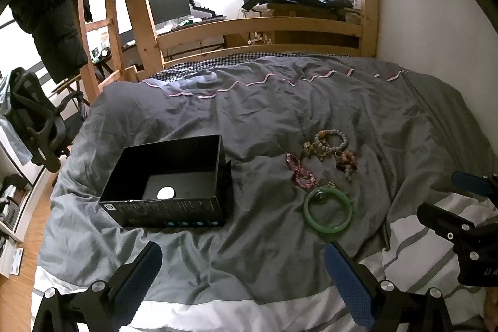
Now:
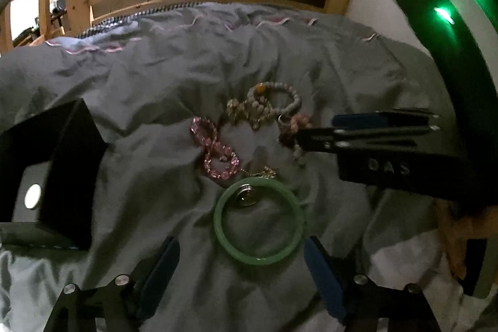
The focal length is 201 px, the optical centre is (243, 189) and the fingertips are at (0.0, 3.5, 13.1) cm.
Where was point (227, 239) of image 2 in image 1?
[312, 218]
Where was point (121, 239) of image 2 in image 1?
[254, 216]
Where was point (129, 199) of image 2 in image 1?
[259, 195]
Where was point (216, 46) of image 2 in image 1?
[290, 104]
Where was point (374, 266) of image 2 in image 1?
[393, 231]
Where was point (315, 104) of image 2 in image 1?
[357, 143]
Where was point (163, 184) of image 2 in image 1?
[277, 189]
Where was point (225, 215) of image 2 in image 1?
[310, 206]
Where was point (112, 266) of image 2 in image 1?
[247, 231]
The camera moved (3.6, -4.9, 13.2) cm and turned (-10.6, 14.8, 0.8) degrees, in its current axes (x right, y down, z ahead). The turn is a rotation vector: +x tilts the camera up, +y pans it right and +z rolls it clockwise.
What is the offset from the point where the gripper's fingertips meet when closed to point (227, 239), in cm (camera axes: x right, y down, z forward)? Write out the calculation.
Same point in image 1: (312, 218)
Lens distortion: small
Corrected for the turn = (312, 218) rotated by (10.6, -14.8, -0.8) degrees = (257, 179)
Shift in y = 179 - 239 = -60 px
Pixels from centre = 179 - 189 = -10 px
Depth = (focal length * move down - pixels from centre * move ahead) / shift = (201 * (-4.9) - (-10) * 13.2) / (-60) = (-984.9 - (-132)) / (-60) = -852.9 / (-60) = 14.2 cm
Right of the camera = (x - centre x) * depth / focal length = (227 - 243) * 14.2 / 201 = -1.1 cm
Down from the camera = (y - centre y) * depth / focal length = (239 - 189) * 14.2 / 201 = 3.5 cm
From the fingertips = (right, down, depth) - fingertips = (-1.1, 3.5, 14.2) - (0.0, 3.5, 13.1) = (-1.1, 0.0, 1.1) cm
Would the fingertips close on that exact spot? maybe
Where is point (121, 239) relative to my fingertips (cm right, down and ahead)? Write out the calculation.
Same point in image 1: (254, 216)
Lens distortion: too large to triangulate
Estimated depth: about 12.5 cm
Right of the camera: about -9.0 cm
Down from the camera: about 3.7 cm
From the fingertips = (right, down, depth) - fingertips = (-9.0, 3.7, 12.5) - (0.0, 3.5, 13.1) = (-9.0, 0.2, -0.6) cm
Would the fingertips close on that exact spot? no
